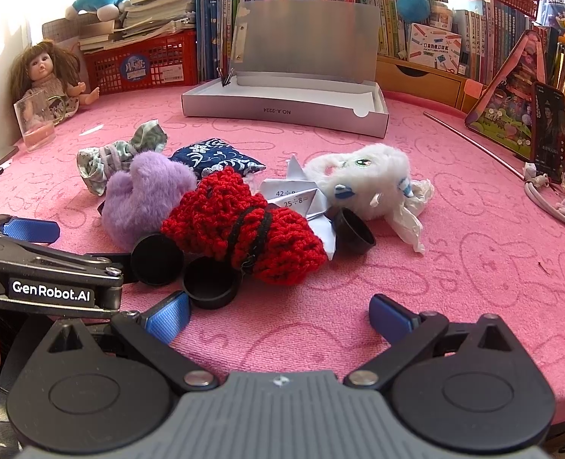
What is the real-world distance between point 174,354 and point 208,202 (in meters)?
0.10

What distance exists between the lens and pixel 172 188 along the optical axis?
6.35 inches

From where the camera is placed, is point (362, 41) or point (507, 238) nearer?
point (507, 238)

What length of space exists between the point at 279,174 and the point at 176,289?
14.7 centimetres

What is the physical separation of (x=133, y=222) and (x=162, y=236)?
0.02 meters

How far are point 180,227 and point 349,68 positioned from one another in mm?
518

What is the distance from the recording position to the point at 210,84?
1.476 feet

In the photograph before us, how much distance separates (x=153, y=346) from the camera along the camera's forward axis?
0.07m

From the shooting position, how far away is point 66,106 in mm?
473

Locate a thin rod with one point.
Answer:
[474,140]

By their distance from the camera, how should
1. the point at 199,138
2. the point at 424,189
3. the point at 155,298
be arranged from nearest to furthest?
1. the point at 155,298
2. the point at 424,189
3. the point at 199,138

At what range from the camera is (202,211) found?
15.0cm

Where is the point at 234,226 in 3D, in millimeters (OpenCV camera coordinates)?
(-25, -2, 145)

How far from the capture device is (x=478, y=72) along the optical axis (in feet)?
1.48

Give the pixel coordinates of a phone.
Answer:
(548,129)

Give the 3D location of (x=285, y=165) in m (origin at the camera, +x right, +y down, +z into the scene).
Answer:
(0.003, -0.064, 0.275)

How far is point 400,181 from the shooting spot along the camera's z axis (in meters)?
0.19

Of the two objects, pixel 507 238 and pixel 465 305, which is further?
pixel 507 238

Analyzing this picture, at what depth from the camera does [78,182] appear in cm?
25.5
